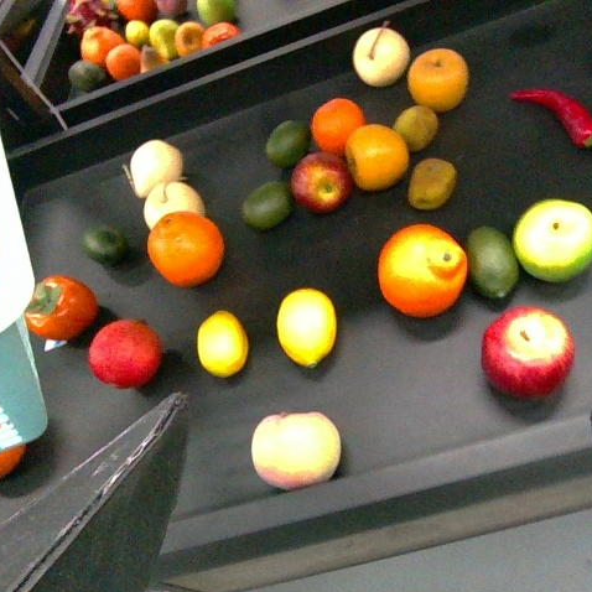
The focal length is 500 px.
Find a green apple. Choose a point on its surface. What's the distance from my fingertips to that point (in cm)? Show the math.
Where the fingertips would meet: at (385, 414), depth ≈ 10.0 cm
Green apple: at (556, 239), depth ≈ 49.0 cm
Ahead = object depth - fingertip depth = 49.0 - 10.0 = 39.0 cm
Right of the fingertips ≈ 20.2 cm
Down from the fingertips ≈ -8.6 cm
Distance = √(ahead² + right² + down²) = √(39.0² + 20.2² + (-8.6)²) = 44.8 cm
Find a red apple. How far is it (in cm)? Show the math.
Pixel: (525, 348)
Edges: (482, 352), (574, 352)
Apparent size = 574 - 482 = 92 px
True size ≈ 7.7 cm
Distance = focal length × true size / apparent size = 500 × 7.7 / 92 = 41.8 cm
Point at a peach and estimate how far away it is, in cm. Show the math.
Pixel: (297, 447)
Edges: (252, 451), (341, 451)
Apparent size = 341 - 252 = 89 px
True size ≈ 8.2 cm
Distance = focal length × true size / apparent size = 500 × 8.2 / 89 = 46.1 cm
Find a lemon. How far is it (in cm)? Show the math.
Pixel: (307, 326)
Edges: (307, 287), (307, 367)
Apparent size = 367 - 287 = 80 px
True size ≈ 8.8 cm
Distance = focal length × true size / apparent size = 500 × 8.8 / 80 = 55.0 cm
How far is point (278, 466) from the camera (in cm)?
43.9
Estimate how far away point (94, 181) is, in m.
0.880
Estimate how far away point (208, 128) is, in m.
0.875
